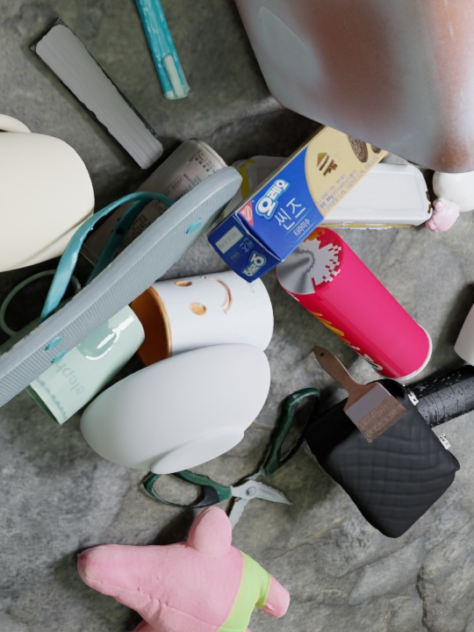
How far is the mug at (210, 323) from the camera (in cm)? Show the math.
Edges: (141, 323), (272, 307)
True span parallel to the image plane ≈ 11.8 cm
Apparent span = √((272 - 141)² + (323 - 307)²) = 132 px
Focal length ≈ 810 px
Distance from the camera = focal length · true span / apparent span = 810 · 11.8 / 132 = 72.4 cm
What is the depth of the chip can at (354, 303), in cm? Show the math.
Edges: (297, 247), (418, 373)
True span parallel to the image plane ≈ 17.1 cm
Apparent span = √((418 - 297)² + (373 - 247)²) = 175 px
Distance from the camera = focal length · true span / apparent span = 810 · 17.1 / 175 = 79.1 cm
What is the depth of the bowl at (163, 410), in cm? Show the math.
Edges: (83, 437), (270, 367)
True span parallel to the image plane ≈ 17.6 cm
Apparent span = √((270 - 83)² + (437 - 367)²) = 200 px
Distance from the camera = focal length · true span / apparent span = 810 · 17.6 / 200 = 71.3 cm
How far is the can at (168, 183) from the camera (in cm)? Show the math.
Edges: (81, 251), (212, 148)
True span parallel to the image plane ≈ 13.9 cm
Apparent span = √((212 - 81)² + (251 - 148)²) = 167 px
Distance from the camera = focal length · true span / apparent span = 810 · 13.9 / 167 = 67.4 cm
